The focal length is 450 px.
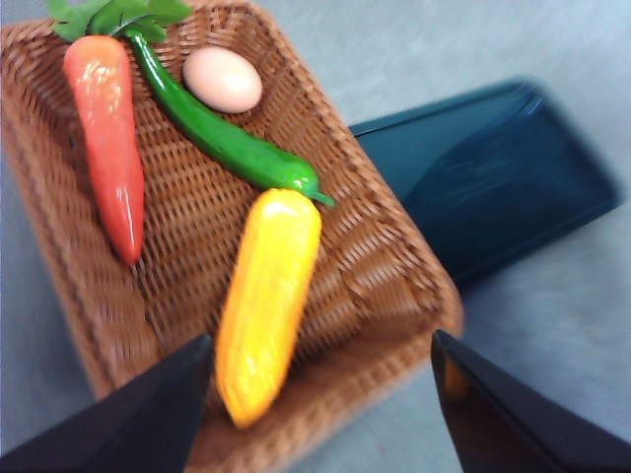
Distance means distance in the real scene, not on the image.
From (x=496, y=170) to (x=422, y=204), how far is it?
92 millimetres

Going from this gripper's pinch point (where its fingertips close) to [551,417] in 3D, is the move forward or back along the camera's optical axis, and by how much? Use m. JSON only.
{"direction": "back", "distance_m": 0.045}

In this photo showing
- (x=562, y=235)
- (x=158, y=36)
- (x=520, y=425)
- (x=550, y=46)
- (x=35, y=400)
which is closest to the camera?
(x=520, y=425)

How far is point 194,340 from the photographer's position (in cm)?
11.5

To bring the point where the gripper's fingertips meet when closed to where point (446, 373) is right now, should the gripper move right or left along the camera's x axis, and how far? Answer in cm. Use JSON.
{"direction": "right", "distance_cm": 2.9}

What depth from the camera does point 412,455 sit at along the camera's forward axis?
291 millimetres

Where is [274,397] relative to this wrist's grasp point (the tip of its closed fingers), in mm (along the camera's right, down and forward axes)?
(-28, 59, 125)

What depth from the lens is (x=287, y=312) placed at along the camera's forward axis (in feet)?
0.848

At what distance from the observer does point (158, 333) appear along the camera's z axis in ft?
0.899

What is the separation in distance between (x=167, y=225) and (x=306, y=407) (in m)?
0.157

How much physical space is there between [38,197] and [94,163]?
4.7cm

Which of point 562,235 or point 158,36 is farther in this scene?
point 562,235

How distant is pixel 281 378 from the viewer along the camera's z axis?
0.819 feet

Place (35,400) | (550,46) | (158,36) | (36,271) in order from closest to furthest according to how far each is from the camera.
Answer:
1. (35,400)
2. (36,271)
3. (158,36)
4. (550,46)

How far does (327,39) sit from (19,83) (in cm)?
27.3

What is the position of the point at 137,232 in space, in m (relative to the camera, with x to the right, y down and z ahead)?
(-0.116, -0.003, 0.282)

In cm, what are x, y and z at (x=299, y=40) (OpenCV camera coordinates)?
(-2.3, -19.0, 43.4)

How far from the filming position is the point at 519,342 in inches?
13.54

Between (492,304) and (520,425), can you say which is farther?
(492,304)

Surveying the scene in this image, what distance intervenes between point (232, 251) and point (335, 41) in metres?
0.257

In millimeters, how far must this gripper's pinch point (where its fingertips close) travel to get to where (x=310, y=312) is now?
182

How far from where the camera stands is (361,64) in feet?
1.445

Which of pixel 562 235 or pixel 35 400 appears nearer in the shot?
pixel 35 400

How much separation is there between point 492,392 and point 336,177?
0.796 ft

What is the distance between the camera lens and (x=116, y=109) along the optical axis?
28.4cm

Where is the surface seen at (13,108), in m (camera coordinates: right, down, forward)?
(-0.180, -0.074, 0.260)

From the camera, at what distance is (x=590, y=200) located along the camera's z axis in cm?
42.7
